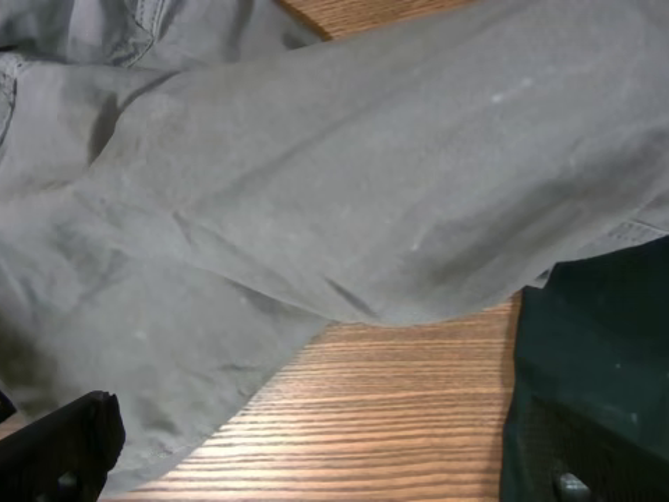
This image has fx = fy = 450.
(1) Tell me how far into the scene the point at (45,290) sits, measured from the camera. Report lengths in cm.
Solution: It's 28.4cm away.
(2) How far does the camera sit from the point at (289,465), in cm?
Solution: Approximately 28.7cm.
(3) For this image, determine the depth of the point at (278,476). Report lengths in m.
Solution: Close to 0.290m.
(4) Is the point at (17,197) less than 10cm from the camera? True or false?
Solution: false
